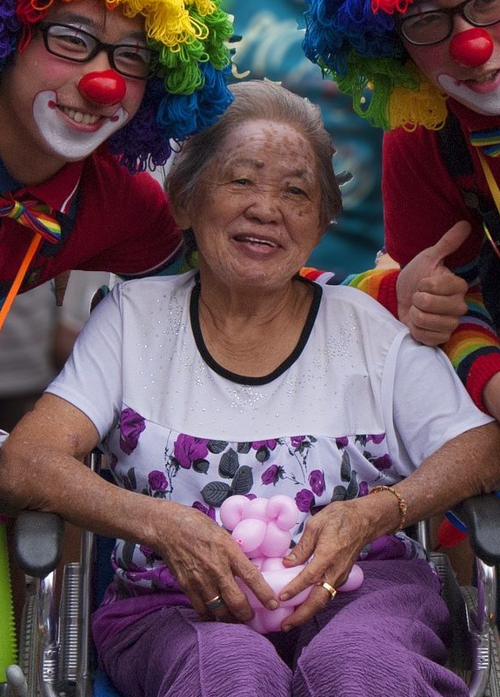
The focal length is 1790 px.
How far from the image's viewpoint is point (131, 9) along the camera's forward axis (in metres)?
2.66

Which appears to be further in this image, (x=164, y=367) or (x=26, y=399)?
(x=26, y=399)

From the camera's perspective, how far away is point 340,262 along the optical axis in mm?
3761

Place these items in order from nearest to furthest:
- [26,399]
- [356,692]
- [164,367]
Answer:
[356,692] → [164,367] → [26,399]

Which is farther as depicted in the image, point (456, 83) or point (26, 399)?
point (26, 399)

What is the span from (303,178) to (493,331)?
0.40m

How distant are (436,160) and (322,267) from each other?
924mm

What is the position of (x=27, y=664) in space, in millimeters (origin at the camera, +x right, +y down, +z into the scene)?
(-328, 465, 2695)

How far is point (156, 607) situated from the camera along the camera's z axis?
2819 mm

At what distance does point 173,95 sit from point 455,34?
0.47 metres

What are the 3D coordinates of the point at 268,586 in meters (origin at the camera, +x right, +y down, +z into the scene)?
(0.03, 0.35, 2.68)

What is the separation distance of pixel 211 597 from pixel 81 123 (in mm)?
735

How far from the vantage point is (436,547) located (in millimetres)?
3084

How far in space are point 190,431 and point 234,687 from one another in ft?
1.61

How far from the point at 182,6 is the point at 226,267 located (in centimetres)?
45

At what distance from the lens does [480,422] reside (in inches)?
111

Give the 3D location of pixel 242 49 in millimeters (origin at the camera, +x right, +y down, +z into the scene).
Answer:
(-17, -636, 3797)

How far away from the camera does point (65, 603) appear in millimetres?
2937

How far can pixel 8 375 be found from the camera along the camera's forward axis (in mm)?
4311

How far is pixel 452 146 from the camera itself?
2.81m

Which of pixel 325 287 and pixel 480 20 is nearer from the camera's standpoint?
pixel 480 20

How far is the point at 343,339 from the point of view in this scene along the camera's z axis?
2.95m

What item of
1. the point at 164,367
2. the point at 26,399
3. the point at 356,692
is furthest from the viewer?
the point at 26,399
